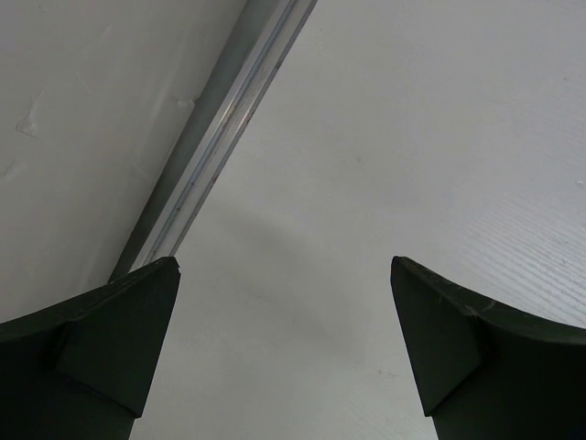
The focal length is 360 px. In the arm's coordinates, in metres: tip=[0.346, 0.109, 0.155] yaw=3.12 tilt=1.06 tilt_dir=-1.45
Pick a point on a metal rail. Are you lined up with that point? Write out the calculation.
Metal rail: at (230, 128)
Going straight down, the gripper lands at: (332, 271)
Gap right in the picture ≈ -0.098 m
Gap up in the picture ≈ 0.137 m
Picture right, in the arm's axes = (cos(yaw), sin(yaw)) = (cos(3.12), sin(3.12)) = (-1.000, 0.022)
Picture up, in the arm's axes = (-sin(yaw), cos(yaw)) = (-0.022, -1.000)
Move = gap right · picture right + gap up · picture up = -0.098 · (-1.000, 0.022) + 0.137 · (-0.022, -1.000) = (0.095, -0.139) m
Goal = tip + move = (0.346, 0.109) + (0.095, -0.139) = (0.441, -0.030) m
Length of the move = √(0.095² + (-0.139)²) = 0.168 m
Lined up (within 0.02 m)? 0.168 ≥ 0.02, so no
